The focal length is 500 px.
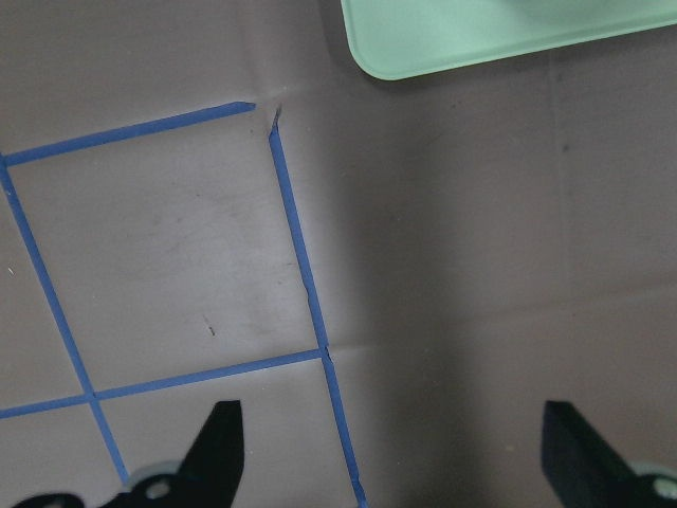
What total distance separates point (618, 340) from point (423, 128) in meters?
0.28

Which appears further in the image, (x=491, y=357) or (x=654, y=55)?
(x=491, y=357)

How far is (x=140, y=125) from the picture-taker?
1.393 feet

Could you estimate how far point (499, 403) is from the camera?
0.51 m

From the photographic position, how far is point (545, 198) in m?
0.45

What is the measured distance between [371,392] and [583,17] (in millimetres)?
386

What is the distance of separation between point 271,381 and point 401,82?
1.018 feet

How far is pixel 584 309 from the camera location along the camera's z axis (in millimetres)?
477

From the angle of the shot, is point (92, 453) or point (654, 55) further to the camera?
point (92, 453)

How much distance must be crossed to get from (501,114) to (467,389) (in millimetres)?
269

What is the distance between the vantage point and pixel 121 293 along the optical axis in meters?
0.47

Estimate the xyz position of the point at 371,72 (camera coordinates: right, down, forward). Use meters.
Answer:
(0.020, -0.149, 0.409)

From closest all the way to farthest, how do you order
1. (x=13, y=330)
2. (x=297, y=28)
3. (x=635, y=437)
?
(x=297, y=28) < (x=13, y=330) < (x=635, y=437)

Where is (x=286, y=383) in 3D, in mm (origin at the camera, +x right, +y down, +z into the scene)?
(-62, 132, 499)

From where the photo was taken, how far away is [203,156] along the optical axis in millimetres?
433

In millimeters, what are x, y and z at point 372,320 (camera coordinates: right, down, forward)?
(25, 65, 479)

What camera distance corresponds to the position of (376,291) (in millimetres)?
471

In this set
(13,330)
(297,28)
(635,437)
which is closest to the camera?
(297,28)

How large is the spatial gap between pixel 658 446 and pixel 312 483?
1.219ft

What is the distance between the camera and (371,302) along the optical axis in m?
0.47

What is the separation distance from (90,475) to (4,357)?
6.15 inches

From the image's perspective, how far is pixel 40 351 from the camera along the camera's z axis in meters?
0.49

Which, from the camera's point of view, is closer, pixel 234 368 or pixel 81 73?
pixel 81 73
